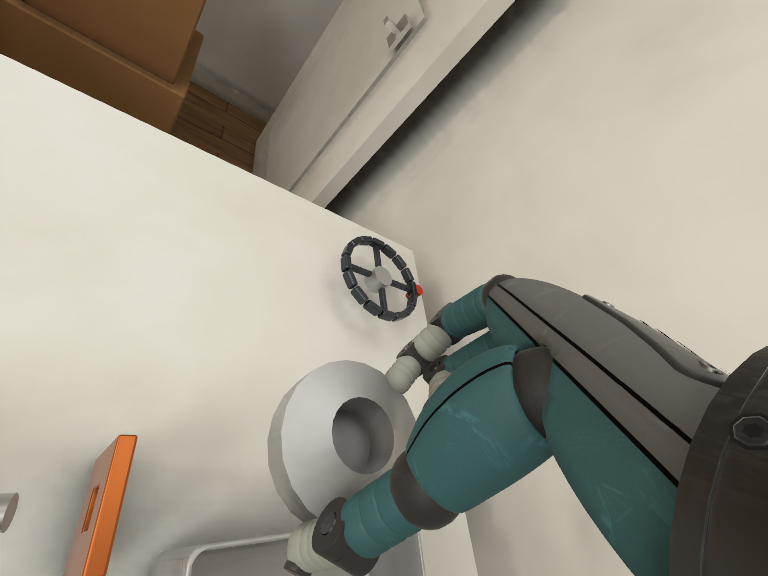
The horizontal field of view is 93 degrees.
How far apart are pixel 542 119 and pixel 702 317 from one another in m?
0.522

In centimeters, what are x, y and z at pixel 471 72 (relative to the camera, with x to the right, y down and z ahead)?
(25.1, -61.9, 104.9)

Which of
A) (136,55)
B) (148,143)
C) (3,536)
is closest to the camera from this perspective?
(3,536)

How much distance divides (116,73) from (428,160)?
1.020m

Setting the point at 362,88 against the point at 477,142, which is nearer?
the point at 477,142

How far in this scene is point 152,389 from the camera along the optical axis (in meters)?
0.353

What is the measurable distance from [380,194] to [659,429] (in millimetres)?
1239

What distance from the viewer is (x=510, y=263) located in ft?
2.523

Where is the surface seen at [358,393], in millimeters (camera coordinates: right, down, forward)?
(-9, 38, 132)

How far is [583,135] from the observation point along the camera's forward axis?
723 mm

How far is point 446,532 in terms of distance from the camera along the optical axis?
501mm

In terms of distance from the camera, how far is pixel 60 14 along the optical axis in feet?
3.377

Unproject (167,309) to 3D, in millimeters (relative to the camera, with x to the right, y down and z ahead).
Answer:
(-236, 23, 398)

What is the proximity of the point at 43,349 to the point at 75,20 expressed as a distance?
4.087ft

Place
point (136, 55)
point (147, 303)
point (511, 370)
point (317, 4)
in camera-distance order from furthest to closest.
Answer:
point (317, 4)
point (136, 55)
point (147, 303)
point (511, 370)

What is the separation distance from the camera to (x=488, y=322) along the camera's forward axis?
0.342 ft

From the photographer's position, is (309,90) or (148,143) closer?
(148,143)

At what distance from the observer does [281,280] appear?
522 mm

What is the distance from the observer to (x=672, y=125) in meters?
0.604

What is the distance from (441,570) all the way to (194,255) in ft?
1.661

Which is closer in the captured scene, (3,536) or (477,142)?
(3,536)

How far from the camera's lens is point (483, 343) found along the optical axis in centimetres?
13.2

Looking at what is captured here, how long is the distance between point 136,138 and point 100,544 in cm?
45.9
